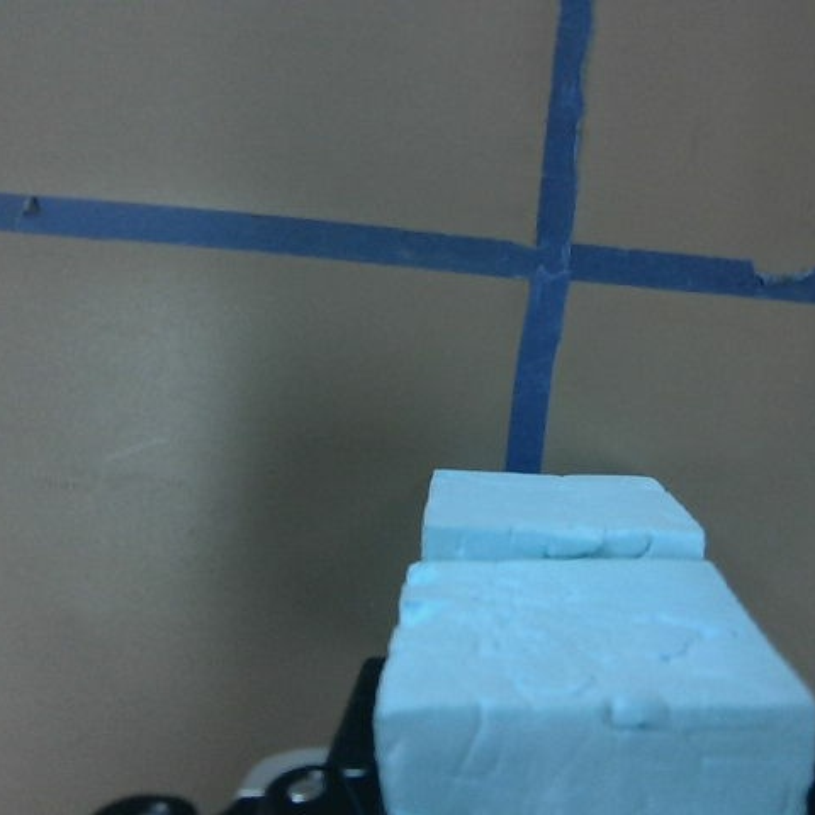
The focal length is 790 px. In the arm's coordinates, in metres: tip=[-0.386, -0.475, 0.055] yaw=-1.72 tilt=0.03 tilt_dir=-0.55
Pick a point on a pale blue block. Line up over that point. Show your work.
Pale blue block: pixel (590, 703)
Going straight down, the gripper lands at: (543, 596)
Error right in the image ≈ 0.000 m
Error up in the image ≈ 0.019 m, after correcting for the viewing angle (in raw pixels, the point is below the landing spot)
Image right, in the arm's axes = (cos(yaw), sin(yaw)) = (cos(-1.72), sin(-1.72)) = (-0.149, -0.989)
Image up, in the arm's axes = (-sin(yaw), cos(yaw)) = (0.989, -0.149)
Move = error right × image right + error up × image up = 0.000 × (-0.149, -0.989) + 0.019 × (0.989, -0.149) = (0.019, -0.003) m
New position = tip + move = (-0.386, -0.475) + (0.019, -0.003) = (-0.367, -0.478) m
Distance to move = √(0.019² + (-0.003)²) = 0.019 m
Lined up before moving (within 0.02 m)? 0.019 < 0.02, so yes
